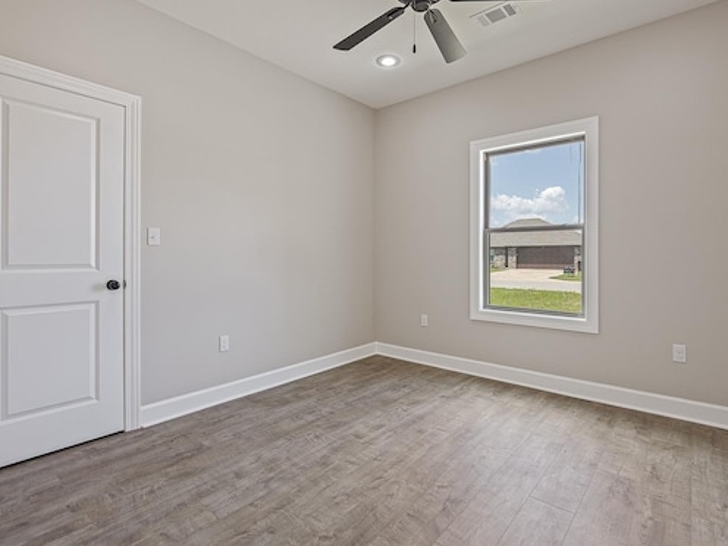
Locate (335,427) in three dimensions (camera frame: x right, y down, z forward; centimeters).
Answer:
(-19, 105, 282)

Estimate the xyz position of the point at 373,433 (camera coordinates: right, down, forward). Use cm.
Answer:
(7, 106, 273)

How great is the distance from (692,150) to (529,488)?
98.6 inches

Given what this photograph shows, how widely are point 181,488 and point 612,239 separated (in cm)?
332

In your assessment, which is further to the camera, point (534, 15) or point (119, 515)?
point (534, 15)

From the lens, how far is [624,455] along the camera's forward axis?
239 cm

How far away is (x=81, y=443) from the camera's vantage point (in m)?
2.60

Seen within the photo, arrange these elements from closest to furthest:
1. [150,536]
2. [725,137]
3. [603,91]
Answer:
[150,536] < [725,137] < [603,91]

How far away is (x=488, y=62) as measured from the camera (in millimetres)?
3518

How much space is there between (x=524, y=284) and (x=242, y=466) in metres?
2.77

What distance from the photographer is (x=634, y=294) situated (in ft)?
10.1

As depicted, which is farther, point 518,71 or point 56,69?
point 518,71

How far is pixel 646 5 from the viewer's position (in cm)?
270

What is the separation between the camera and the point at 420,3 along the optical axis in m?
2.18

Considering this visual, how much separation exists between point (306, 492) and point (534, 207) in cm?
295

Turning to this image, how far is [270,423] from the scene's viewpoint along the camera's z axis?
2.90m

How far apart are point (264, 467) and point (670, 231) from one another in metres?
3.12

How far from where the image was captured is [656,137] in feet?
9.59

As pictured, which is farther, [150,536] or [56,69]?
[56,69]

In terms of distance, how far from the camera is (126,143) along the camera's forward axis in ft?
8.98

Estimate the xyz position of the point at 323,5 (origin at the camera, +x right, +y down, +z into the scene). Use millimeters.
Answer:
(-269, -1803, 2739)

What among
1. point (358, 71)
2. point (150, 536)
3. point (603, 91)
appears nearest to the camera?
point (150, 536)

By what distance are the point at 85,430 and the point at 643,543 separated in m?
3.03
